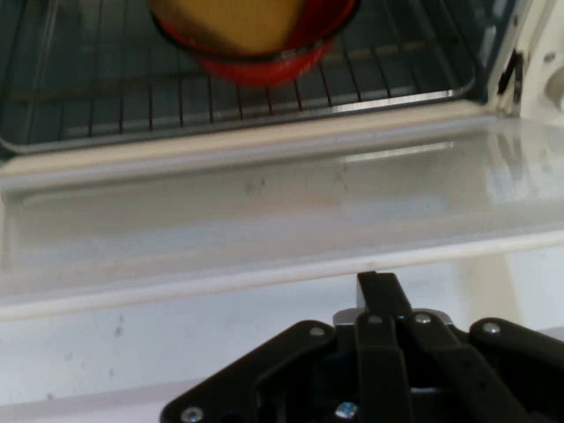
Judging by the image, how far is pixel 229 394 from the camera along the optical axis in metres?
0.109

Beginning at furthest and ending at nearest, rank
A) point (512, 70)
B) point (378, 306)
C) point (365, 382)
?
point (512, 70) > point (378, 306) > point (365, 382)

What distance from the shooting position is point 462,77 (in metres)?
0.423

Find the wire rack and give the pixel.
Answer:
(107, 106)

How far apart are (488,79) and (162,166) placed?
25.1 centimetres

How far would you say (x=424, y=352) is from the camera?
0.120 m

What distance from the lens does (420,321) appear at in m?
0.137

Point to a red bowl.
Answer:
[256, 45]

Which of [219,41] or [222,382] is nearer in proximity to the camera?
[222,382]

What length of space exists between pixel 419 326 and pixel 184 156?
0.307 meters

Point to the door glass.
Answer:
[265, 212]

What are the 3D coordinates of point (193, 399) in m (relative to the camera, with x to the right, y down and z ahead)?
(-0.018, 0.038, 0.108)

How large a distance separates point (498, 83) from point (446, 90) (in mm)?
53

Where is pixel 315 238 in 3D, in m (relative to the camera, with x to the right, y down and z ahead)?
(0.024, 0.020, 0.386)

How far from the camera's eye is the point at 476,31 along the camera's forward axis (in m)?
0.395

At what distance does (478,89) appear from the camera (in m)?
0.407

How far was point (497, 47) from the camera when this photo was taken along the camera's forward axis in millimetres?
367

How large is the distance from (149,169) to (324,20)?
6.84 inches

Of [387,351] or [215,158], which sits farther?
[215,158]

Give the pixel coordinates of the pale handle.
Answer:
(178,289)

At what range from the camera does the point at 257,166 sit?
0.424m
